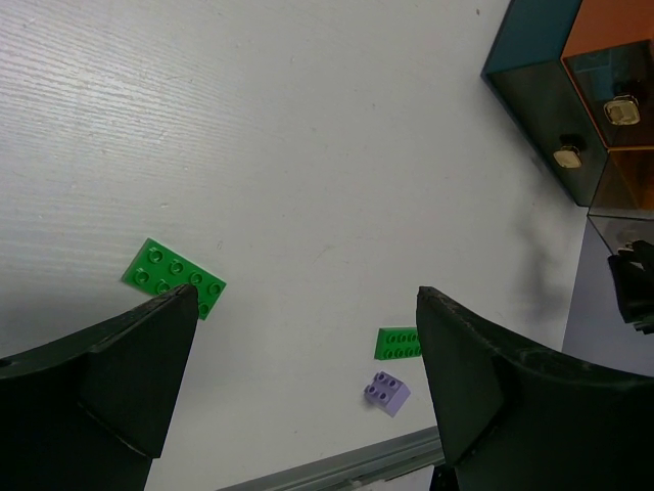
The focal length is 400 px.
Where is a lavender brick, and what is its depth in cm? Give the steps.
Pixel: (386, 392)
Endpoints: (371, 382), (403, 404)
Size in pixels = sqrt((403 - 371)^2 + (404 - 382)^2) = 39 px
True size: about 3.8 cm
Distance = focal length * true size / size in pixels = 400 * 3.8 / 39 = 39.0 cm
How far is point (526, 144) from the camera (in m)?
0.526
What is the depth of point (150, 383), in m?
0.111
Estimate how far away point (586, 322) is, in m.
0.705
